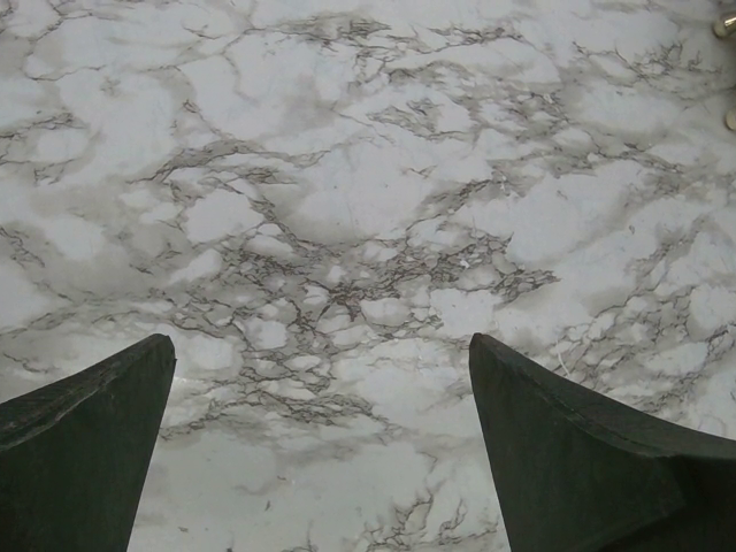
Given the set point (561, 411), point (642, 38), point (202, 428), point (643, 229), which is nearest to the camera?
point (561, 411)

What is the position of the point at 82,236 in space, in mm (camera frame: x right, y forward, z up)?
(-203, 342, 28)

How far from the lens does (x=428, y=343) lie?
39.7 centimetres

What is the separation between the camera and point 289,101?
1.369 feet

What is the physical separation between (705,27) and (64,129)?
68.7cm

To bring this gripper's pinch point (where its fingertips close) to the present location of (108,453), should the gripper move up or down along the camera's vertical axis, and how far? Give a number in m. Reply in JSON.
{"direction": "down", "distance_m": 0.017}

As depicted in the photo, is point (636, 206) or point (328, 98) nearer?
point (328, 98)

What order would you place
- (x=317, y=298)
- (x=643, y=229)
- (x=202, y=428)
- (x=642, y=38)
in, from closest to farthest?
(x=202, y=428), (x=317, y=298), (x=643, y=229), (x=642, y=38)

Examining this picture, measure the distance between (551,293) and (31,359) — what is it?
15.89 inches

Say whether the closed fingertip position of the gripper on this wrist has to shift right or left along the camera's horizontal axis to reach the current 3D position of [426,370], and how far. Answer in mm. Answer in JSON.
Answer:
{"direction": "right", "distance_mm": 59}

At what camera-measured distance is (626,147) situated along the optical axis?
20.17 inches

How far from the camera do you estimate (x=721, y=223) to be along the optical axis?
20.59 inches

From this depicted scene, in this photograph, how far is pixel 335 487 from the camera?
349 millimetres

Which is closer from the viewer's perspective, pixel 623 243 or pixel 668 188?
pixel 623 243

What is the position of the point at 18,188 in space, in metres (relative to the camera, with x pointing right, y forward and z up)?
(-0.247, 0.338, 0.062)

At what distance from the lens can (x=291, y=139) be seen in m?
0.408

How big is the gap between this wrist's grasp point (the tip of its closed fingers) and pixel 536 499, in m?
0.072

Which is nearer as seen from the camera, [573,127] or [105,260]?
[105,260]

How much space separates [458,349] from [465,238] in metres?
0.095

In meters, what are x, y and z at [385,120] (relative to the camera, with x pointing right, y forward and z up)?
(0.015, 0.439, 0.137)

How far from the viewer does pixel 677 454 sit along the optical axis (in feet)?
0.203

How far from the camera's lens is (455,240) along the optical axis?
1.404 feet

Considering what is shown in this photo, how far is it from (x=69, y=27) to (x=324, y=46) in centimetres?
20.6

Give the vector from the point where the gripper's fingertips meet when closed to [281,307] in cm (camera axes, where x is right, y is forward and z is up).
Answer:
(-5.1, 22.2, -0.3)

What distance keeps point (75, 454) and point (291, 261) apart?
29.5 centimetres

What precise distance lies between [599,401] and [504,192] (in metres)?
0.379

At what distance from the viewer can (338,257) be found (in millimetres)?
394
